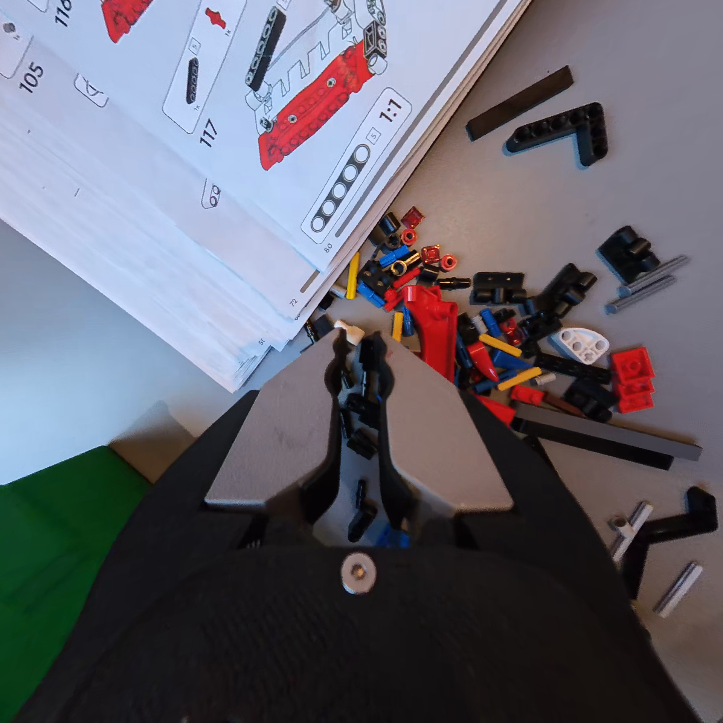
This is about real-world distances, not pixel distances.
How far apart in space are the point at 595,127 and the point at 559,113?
17 millimetres

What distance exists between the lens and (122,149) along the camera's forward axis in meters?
0.143

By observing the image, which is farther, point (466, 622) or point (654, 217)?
point (654, 217)

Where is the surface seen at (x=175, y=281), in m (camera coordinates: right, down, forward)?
(-0.095, -0.041, 0.155)

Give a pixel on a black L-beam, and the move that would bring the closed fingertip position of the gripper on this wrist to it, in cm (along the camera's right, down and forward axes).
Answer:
(567, 133), offset (9.6, -9.1, -1.1)

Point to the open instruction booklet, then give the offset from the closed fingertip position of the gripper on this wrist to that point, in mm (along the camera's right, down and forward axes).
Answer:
[196, 196], offset (-78, -63, -9)

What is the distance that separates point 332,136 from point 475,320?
0.343ft

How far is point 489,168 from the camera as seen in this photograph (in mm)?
147

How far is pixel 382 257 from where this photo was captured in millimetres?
152

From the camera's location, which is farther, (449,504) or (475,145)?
(475,145)

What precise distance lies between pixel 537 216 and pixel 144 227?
0.195 m

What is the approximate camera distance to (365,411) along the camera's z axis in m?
0.163

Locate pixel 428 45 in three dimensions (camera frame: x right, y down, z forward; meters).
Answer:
(0.025, -0.116, 0.112)

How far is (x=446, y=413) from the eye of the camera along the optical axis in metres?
0.086

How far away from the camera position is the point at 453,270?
0.155 meters

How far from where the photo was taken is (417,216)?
0.150m

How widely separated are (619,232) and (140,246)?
0.772ft

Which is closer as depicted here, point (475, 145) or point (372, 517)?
point (475, 145)

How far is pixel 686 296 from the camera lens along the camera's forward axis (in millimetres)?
154
